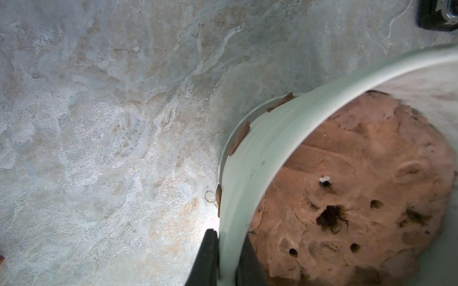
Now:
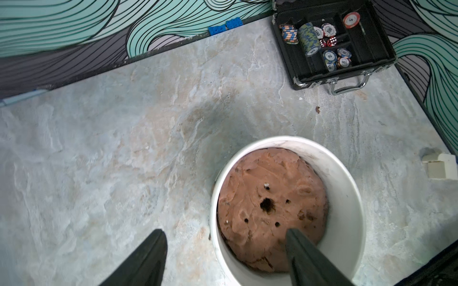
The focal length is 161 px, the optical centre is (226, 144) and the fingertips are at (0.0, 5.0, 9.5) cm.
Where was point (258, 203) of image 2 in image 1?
[312, 219]
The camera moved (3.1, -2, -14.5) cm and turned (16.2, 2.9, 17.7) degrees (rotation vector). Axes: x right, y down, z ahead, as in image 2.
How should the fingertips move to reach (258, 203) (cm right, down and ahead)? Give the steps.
Same point in image 1: (312, 219)
Lens distortion: small
Corrected for the turn = (312, 219) rotated by (-16.2, -2.9, -17.7) degrees = (343, 244)
Parallax in x = 343 - 258 = 85 px
Pixels from centre = 343 - 226 = 117 px
Depth = (focal length * move right - pixels from centre * move ahead) / parallax = (161 * 3.1 - 117 * (-14.5)) / 85 = (499.1 - (-1696.5)) / 85 = 2195.6 / 85 = 25.8 cm
Right of the camera ~ 5.1 cm
Down from the camera ~ 9.0 cm
Offset = (right, down, depth) - fingertips = (5.1, 9.0, 25.8) - (0.0, 5.0, 9.5) = (5.1, 4.0, 16.3) cm
Between the fingers? no
